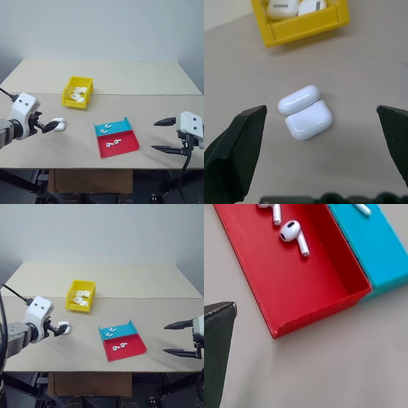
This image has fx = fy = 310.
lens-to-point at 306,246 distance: 24.4 cm.
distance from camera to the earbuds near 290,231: 23.9 cm.
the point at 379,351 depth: 23.4 cm.
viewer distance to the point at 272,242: 24.4 cm.
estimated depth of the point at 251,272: 23.0 cm.
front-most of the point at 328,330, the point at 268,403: The point at 268,403.
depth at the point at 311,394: 20.9 cm.
